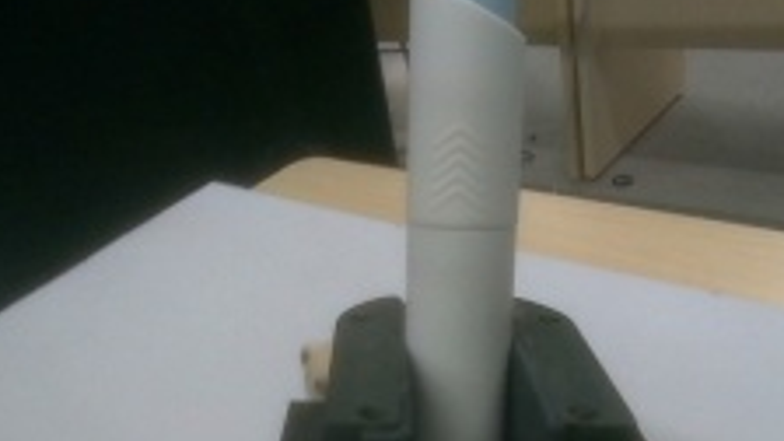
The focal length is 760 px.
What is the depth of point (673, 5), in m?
1.55
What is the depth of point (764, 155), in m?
1.83
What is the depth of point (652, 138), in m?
2.01
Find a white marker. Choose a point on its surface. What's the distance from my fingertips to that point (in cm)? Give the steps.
Where the fingertips would meet: pixel (440, 352), depth: about 11.2 cm
White marker: pixel (467, 36), depth: about 7.9 cm
Forward = object depth - fingertip depth = 7.9 - 11.2 = -3.3 cm
Right of the fingertips: about 0.0 cm
Down from the fingertips: about -3.5 cm
Distance = sqrt(forward^2 + right^2 + down^2) = sqrt((-3.3)^2 + 0.0^2 + (-3.5)^2) = 4.8 cm
